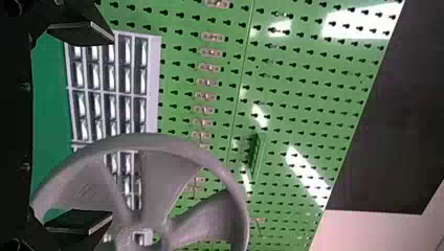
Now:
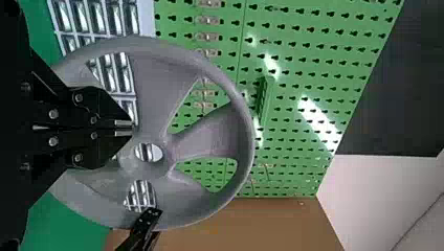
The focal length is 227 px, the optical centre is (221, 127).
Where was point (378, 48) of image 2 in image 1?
[358, 113]
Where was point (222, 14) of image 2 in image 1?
[221, 77]
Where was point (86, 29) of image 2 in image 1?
[97, 86]
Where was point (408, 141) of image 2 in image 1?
[394, 198]
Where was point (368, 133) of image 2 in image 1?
[355, 189]
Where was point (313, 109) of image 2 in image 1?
[303, 165]
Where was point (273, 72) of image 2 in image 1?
[266, 130]
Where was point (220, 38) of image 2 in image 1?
[218, 98]
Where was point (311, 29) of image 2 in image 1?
[299, 94]
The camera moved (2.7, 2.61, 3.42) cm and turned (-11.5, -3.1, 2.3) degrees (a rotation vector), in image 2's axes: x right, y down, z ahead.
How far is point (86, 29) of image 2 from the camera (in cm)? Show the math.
Match in image 1: (97, 86)
Lens distortion: small
Without the rotation = (97, 86) rotated by (11.5, 3.1, -2.3) degrees = (104, 44)
Disparity in x = 104 - 86 = 18 px
Pixels from centre = 104 - 221 = -117 px
Depth = (focal length × move right - pixels from centre × move ahead) / disparity = (227 × 2.7 - (-117) × 3.42) / 18 = (612.9 - (-400.14)) / 18 = 1013.04 / 18 = 56.3 cm
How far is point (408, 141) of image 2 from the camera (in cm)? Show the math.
Match in image 1: (394, 198)
Lens distortion: small
Without the rotation = (394, 198) rotated by (11.5, 3.1, -2.3) degrees = (409, 145)
Disparity in y = 145 - 141 = 4 px, too small to triangulate
Depth ≈ 111.2 cm
